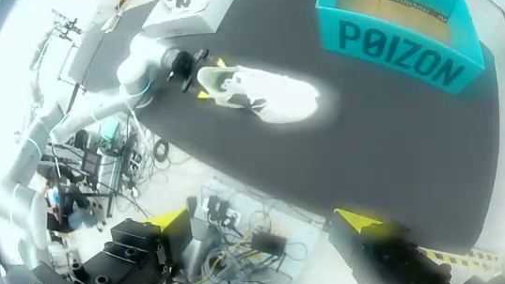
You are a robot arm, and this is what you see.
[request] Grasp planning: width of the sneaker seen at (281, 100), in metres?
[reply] about 0.10 meters
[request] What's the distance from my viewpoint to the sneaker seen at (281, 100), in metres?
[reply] about 0.42 meters
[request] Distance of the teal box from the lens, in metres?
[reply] about 0.35 meters
